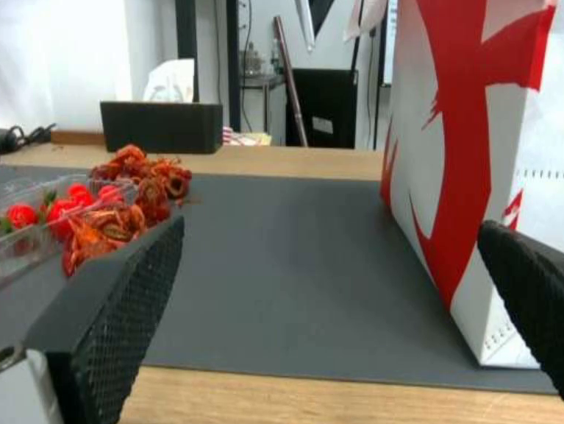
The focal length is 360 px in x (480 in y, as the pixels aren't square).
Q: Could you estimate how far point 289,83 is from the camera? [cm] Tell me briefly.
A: Estimated at 246.5 centimeters.
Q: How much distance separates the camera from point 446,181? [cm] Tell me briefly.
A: I'd say 26.6 centimeters.
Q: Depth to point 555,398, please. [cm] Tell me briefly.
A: Close to 20.0 centimeters.
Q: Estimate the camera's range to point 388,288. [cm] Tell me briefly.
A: Roughly 30.8 centimeters from the viewpoint.
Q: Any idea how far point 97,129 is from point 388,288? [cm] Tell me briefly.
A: It comes to 77.5 centimeters.
